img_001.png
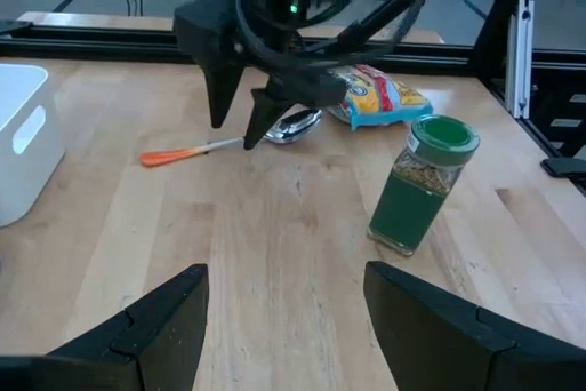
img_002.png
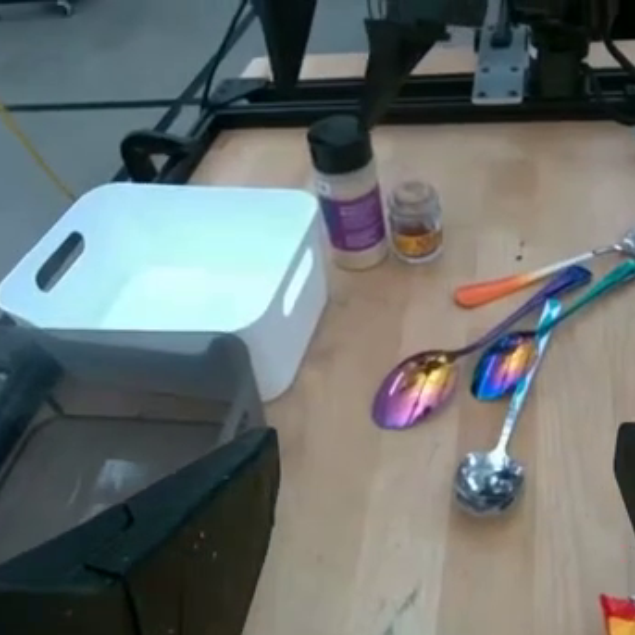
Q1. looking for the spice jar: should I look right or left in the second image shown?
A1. right

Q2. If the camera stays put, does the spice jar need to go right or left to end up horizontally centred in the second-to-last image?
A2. left

